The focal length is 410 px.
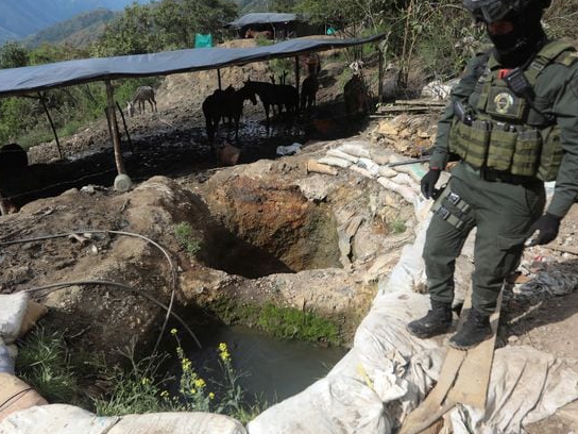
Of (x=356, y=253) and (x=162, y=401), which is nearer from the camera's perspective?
(x=162, y=401)

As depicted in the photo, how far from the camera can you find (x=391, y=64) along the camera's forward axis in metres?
13.9

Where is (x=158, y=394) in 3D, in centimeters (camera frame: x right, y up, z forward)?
(-115, -155, 346)

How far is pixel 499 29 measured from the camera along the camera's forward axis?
1832mm

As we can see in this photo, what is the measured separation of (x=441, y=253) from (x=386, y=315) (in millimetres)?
540

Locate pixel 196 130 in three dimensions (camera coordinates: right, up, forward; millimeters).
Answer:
(-2434, 2237, 10337)

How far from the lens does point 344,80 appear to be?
12826 mm

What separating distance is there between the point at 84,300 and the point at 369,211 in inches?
144

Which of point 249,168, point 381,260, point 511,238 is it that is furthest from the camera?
point 249,168

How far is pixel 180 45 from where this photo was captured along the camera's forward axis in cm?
2391

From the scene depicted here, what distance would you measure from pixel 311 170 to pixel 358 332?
4.23 metres

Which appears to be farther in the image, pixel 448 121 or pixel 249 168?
pixel 249 168

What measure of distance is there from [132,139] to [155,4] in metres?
23.2

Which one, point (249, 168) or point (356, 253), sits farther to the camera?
point (249, 168)

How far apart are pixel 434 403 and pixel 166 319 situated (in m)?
2.45

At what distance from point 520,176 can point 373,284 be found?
2072 millimetres

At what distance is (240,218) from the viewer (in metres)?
6.03

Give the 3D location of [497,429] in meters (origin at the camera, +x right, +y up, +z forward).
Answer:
(0.92, -0.95, 1.94)

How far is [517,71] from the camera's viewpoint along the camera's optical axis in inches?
73.2

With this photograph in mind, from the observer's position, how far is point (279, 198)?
6.16 metres

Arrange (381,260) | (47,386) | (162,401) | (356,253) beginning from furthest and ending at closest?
(356,253) > (381,260) > (162,401) > (47,386)

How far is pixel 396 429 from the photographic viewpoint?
1.94 meters

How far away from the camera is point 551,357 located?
7.41 ft
